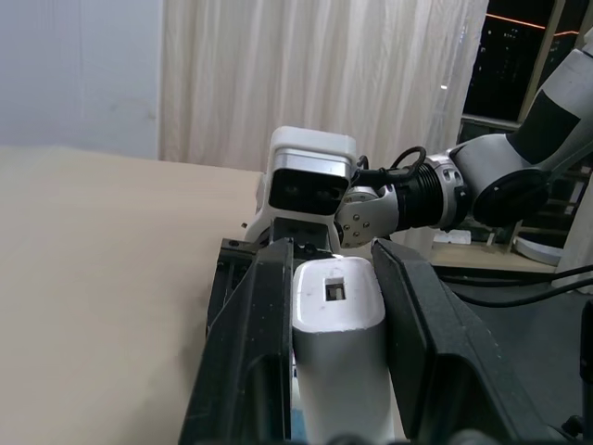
As the crow flies, the surface at (315,400) to the surface at (400,184) is 230 millimeters.
Between the surface at (561,162) and the surface at (366,300), the distance is 282 millimeters.
In this image, the depth of the surface at (334,275) is roughly 91 millimeters.
The Euclidean distance from the surface at (379,80) to the surface at (334,275) measures 1345 millimeters.
Compared with the surface at (315,400), the surface at (360,50) is farther from the lens by 1167 millimeters.
The camera's distance to the surface at (561,162) comes out to 280 millimeters.
